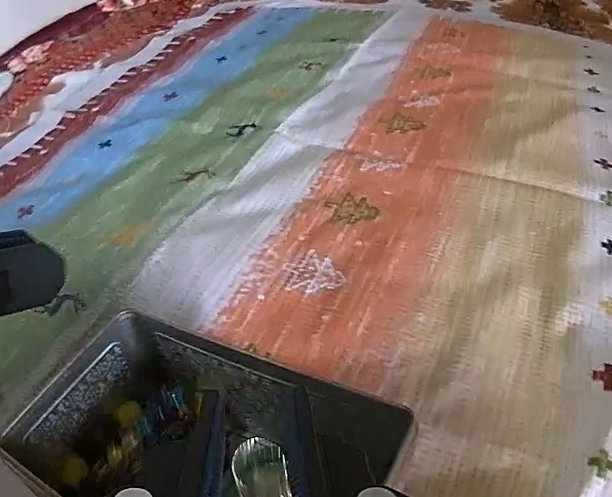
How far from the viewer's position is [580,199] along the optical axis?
34.4cm

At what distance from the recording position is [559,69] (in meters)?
0.528

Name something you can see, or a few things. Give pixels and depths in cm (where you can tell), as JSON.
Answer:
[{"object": "clear greenish bangle", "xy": [261, 488]}, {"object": "multicoloured bead bracelet", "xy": [119, 439]}, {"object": "metal tin box", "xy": [70, 399], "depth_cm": 19.2}]

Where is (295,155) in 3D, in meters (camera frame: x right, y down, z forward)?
(-0.008, -0.079, 0.422)

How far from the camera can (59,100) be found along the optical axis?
0.602 meters

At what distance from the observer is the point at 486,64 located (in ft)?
1.782

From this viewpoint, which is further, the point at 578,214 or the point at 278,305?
the point at 578,214

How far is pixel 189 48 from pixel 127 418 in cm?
58.8

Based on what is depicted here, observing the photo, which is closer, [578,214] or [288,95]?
[578,214]

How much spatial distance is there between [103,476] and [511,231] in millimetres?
295

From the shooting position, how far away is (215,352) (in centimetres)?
19.8

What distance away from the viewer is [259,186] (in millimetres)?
392

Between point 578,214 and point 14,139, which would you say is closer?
point 578,214

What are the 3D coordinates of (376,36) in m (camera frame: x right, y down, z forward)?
(0.097, -0.285, 0.624)

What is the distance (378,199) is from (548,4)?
63.6 centimetres

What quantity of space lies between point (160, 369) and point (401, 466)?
0.130 meters

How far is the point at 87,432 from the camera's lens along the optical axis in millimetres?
204

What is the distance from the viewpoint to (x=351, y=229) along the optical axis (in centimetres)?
34.5
